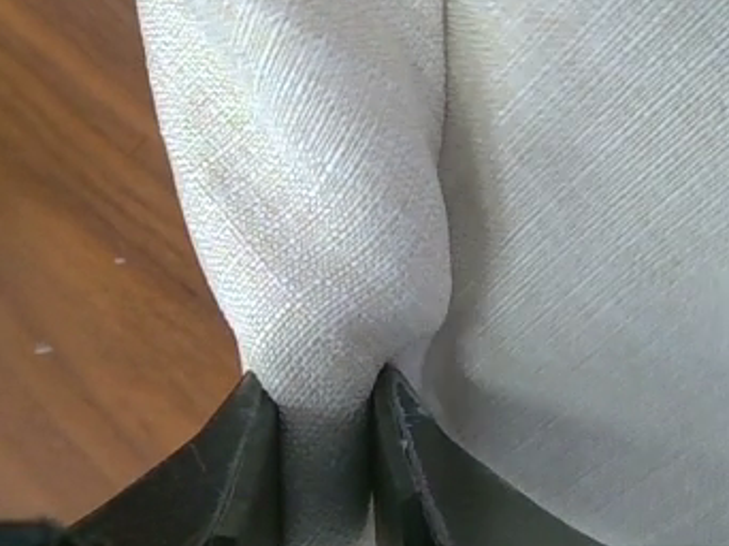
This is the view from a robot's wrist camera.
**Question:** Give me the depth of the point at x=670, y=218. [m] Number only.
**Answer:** 0.12

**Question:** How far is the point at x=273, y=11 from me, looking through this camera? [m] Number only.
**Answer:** 0.12

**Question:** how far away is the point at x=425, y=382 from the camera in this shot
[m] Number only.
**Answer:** 0.16

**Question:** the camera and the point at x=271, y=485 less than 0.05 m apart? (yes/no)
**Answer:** No.

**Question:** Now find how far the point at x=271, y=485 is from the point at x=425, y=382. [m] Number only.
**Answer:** 0.07

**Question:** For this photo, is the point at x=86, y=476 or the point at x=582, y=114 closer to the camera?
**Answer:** point at x=582, y=114

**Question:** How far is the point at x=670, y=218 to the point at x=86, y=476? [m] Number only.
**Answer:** 0.17

